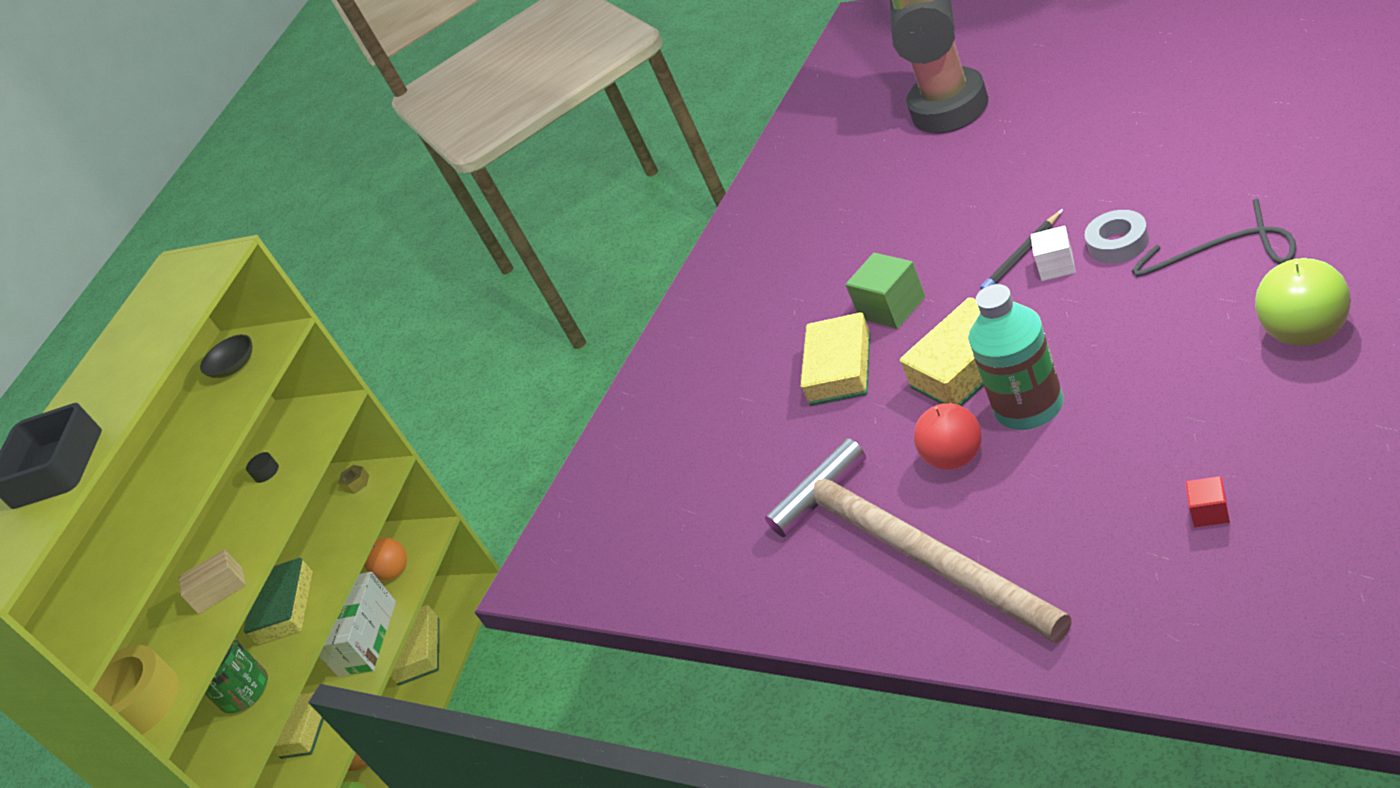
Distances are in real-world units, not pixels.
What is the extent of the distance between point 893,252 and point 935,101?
9.06 inches

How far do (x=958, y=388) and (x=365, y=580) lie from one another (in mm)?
1136

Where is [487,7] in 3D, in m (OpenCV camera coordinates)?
(-0.606, -1.102, 4.151)

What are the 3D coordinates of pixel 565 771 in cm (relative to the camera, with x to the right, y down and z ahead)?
(-10.5, 29.6, 114.1)

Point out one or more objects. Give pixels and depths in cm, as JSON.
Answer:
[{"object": "block", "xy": [1207, 502], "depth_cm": 116.3}]

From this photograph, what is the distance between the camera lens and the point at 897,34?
1.636 metres

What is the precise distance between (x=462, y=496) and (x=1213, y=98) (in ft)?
4.969

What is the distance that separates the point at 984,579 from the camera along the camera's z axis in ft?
3.922

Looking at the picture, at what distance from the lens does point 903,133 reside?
1749 mm

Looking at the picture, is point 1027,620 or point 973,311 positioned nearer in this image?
point 1027,620

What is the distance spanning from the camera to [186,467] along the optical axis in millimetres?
1900

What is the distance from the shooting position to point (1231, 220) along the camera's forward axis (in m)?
1.426

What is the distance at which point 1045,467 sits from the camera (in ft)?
4.235

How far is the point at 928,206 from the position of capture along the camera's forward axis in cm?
162.7

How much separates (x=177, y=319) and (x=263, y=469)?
27.6cm

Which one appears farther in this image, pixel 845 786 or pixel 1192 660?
pixel 845 786

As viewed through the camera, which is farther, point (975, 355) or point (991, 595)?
point (975, 355)

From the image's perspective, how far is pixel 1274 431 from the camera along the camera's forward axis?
1224 mm
